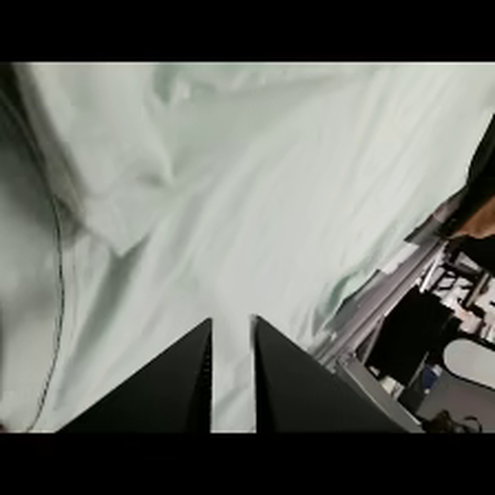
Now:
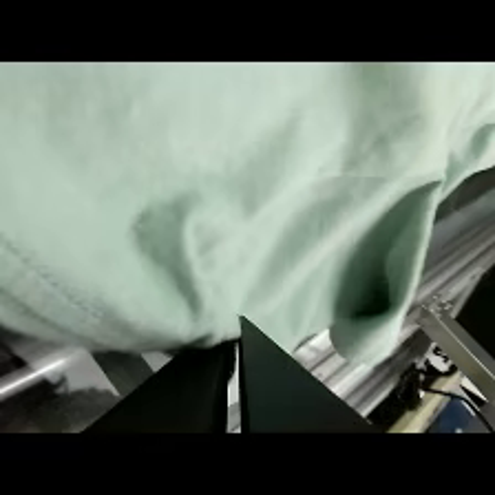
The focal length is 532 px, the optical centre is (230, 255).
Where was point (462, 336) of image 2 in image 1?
[364, 379]
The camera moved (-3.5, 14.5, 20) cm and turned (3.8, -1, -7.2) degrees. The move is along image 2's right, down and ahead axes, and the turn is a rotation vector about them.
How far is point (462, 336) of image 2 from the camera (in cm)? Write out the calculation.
Same point in image 1: (364, 379)
Lens distortion: small
Without the rotation = (364, 379) rotated by (-3.8, 1, 7.2) degrees = (357, 434)
Disparity in x = 357 - 462 = -105 px
Pixels from centre = 357 - 230 = 127 px
Depth = (focal length * move right - pixels from centre * move ahead) / disparity = (532 * (-3.5) - 127 * 20) / (-105) = (-1862 - 2540) / (-105) = -4402 / (-105) = 41.9 cm
